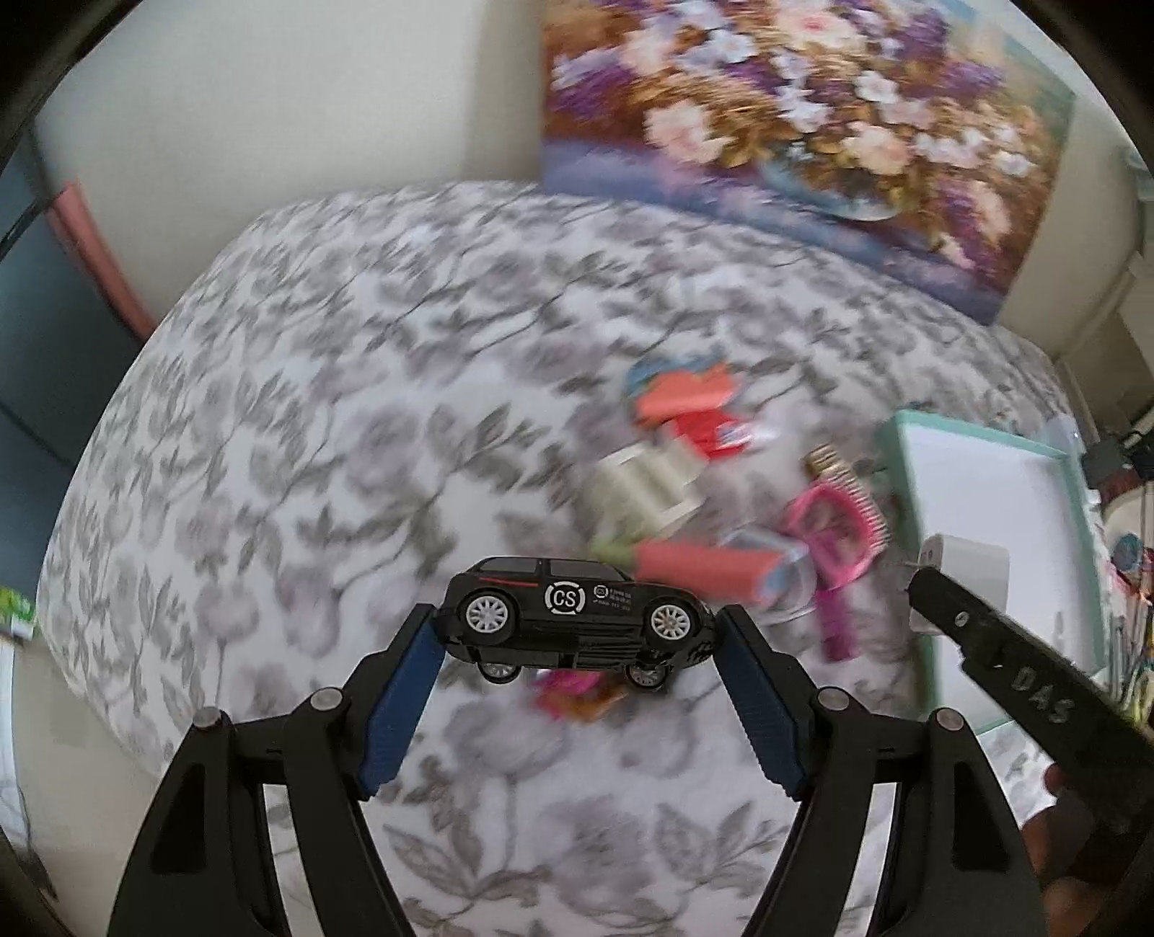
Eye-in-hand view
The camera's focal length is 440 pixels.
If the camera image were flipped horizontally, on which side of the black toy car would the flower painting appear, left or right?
Left.
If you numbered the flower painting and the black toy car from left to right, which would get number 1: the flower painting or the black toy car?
The black toy car.
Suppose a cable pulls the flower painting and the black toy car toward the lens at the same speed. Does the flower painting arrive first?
No.
